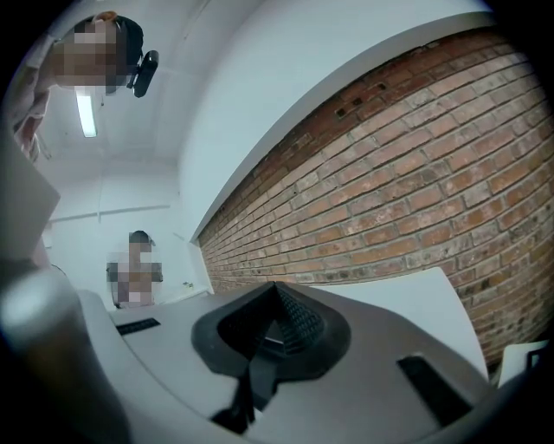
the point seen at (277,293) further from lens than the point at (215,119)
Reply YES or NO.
NO
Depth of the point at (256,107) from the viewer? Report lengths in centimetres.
approx. 49.0 centimetres
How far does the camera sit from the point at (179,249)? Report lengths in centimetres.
approx. 177.4 centimetres
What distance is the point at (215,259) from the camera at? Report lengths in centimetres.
approx. 146.0 centimetres
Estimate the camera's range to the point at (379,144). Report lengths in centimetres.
approx. 32.8 centimetres
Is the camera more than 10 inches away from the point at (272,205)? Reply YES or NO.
YES
